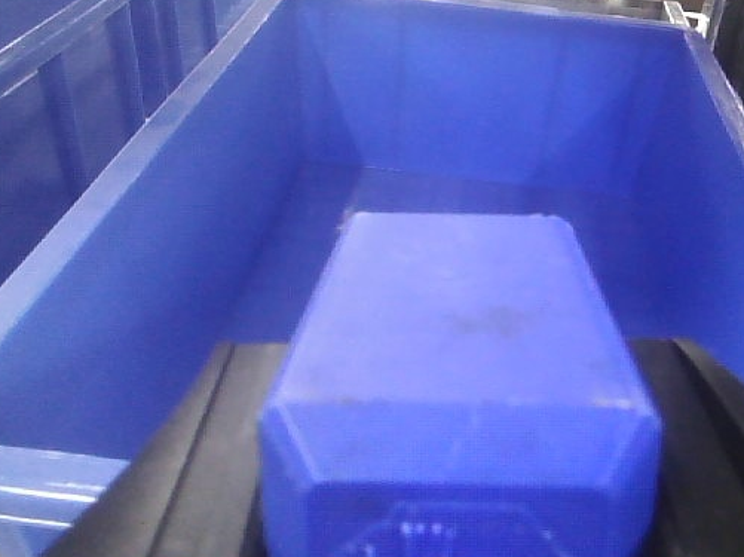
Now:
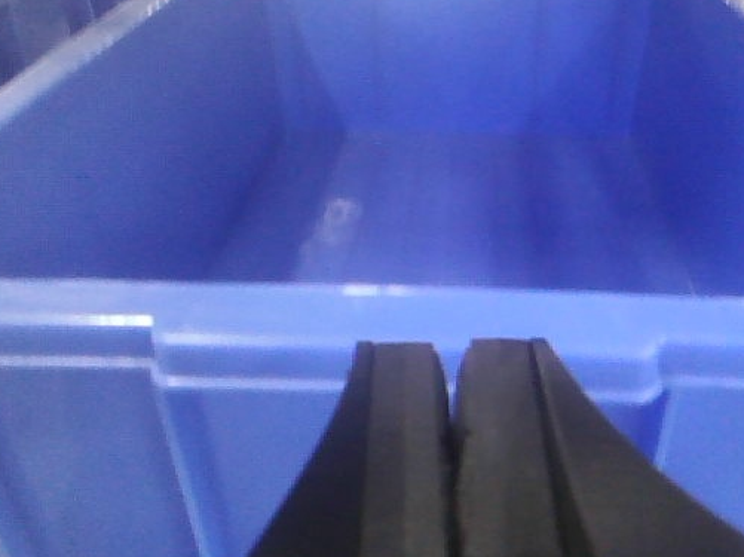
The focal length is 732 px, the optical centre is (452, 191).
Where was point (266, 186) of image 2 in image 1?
[286, 225]
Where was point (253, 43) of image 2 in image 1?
[284, 91]
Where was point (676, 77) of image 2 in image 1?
[676, 170]
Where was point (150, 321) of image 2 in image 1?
hidden
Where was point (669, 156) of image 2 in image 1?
[660, 240]
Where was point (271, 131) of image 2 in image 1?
[293, 167]
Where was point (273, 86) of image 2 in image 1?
[299, 124]
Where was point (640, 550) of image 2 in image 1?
on the gripper
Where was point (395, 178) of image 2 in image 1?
hidden
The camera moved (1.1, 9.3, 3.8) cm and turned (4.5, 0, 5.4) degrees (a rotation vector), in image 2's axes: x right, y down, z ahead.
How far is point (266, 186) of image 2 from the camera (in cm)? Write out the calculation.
Same point in image 1: (286, 225)
Lens distortion: small
With the camera's turn undone = (286, 225) rotated by (-4.5, 0, -5.4) degrees = (291, 299)
Shift in y = 299 - 186 = 113 px
Pixels from centre = 299 - 191 = 108 px
Depth = (focal length × move down - pixels from centre × move ahead) / shift = (732 × 9.3 - 108 × 3.8) / 113 = (6807.6 - 410.4) / 113 = 6397.2 / 113 = 56.6 cm
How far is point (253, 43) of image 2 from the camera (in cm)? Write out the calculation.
Same point in image 1: (284, 91)
Lens distortion: small
With the camera's turn undone = (284, 91) rotated by (-4.5, 0, -5.4) degrees = (279, 165)
Shift in y = 165 - 43 = 122 px
Pixels from centre = 165 - 191 = -26 px
Depth = (focal length × move down - pixels from centre × move ahead) / shift = (732 × 9.3 - (-26) × 3.8) / 122 = (6807.6 - (-98.8)) / 122 = 6906.4 / 122 = 56.6 cm
